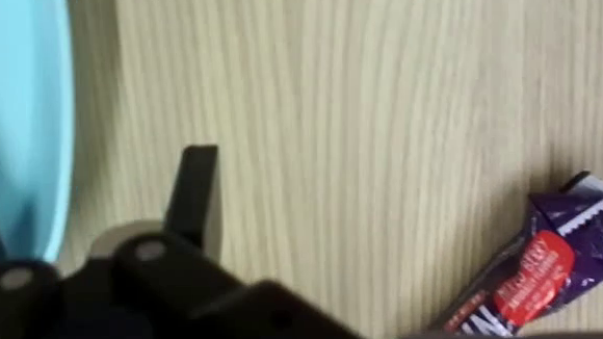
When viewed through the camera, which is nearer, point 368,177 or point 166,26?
point 166,26

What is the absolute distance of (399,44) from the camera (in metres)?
0.29

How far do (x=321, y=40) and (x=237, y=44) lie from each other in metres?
0.03

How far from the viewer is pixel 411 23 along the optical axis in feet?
0.94

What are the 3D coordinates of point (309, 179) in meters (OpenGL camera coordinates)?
(0.003, -0.004, -0.304)

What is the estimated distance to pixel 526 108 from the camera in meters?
0.30

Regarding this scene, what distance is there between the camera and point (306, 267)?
318 millimetres

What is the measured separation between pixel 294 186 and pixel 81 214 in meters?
0.08

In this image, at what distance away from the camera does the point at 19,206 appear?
0.28 metres

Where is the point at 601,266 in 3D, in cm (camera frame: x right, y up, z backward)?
(11.4, -3.6, -29.8)

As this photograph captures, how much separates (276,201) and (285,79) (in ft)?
0.16

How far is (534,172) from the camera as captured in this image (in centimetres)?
31.5

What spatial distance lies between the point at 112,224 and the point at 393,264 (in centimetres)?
11.6

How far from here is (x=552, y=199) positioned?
30.7 cm

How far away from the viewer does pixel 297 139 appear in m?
0.30

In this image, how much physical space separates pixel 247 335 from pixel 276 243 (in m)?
0.22

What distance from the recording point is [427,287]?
0.33 metres

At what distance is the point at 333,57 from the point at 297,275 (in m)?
0.09

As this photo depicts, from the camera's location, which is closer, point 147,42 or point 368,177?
point 147,42

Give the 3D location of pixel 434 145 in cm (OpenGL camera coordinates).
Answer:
(5.3, 1.0, -30.5)
